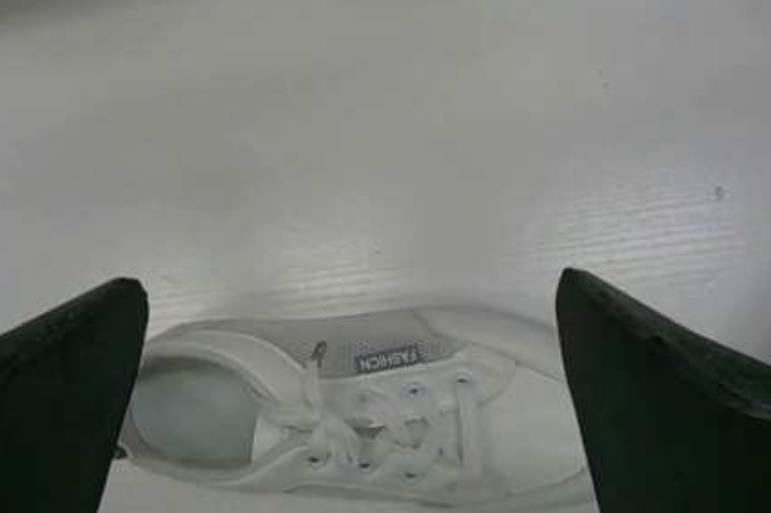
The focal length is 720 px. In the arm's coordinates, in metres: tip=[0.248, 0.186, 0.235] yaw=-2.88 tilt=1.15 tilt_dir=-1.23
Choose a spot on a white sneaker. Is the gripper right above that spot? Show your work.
White sneaker: at (432, 405)
Spot straight below the gripper: (433, 345)
Gap right in the image ≈ 0.000 m
Gap up in the image ≈ -0.025 m
Image right, in the arm's axes = (cos(yaw), sin(yaw)) = (cos(-2.88), sin(-2.88)) = (-0.966, -0.259)
Image up, in the arm's axes = (-sin(yaw), cos(yaw)) = (0.259, -0.966)
Move = gap right × image right + gap up × image up = 0.000 × (-0.966, -0.259) + (-0.025) × (0.259, -0.966) = (-0.006, 0.024) m
New position = tip + move = (0.248, 0.186) + (-0.006, 0.024) = (0.242, 0.210) m
Distance to move = √((-0.006)² + 0.024²) = 0.025 m
Lined up (within 0.02 m)? 0.025 ≥ 0.02, so no
